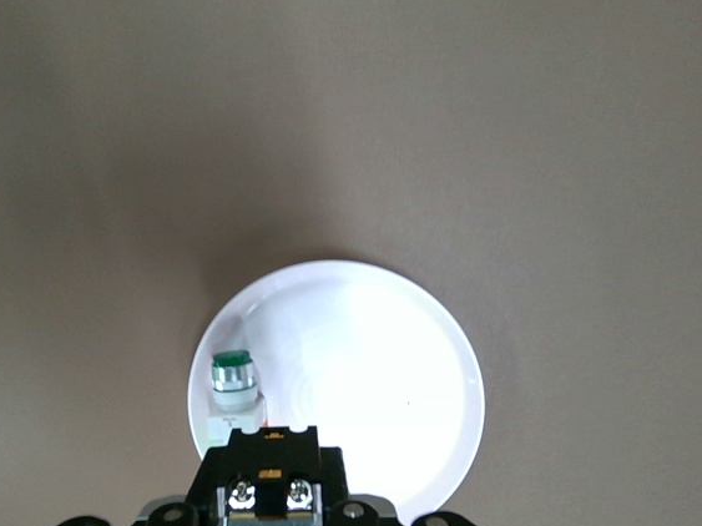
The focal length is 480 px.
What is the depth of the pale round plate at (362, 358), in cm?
29.8
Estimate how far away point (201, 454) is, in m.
0.305
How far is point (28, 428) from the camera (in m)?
0.337
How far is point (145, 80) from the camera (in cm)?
29.9
